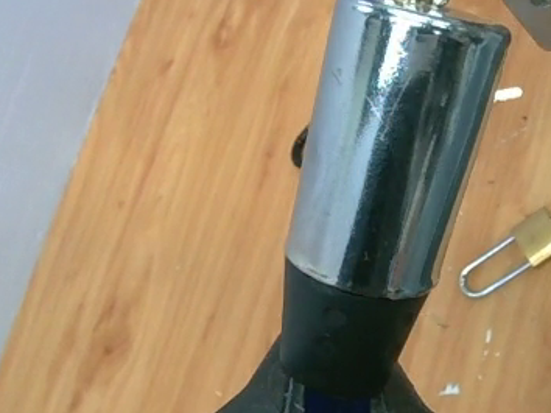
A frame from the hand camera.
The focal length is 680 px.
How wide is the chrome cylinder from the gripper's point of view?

23 millimetres

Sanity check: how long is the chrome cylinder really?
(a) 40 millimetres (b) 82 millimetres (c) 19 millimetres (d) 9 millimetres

a

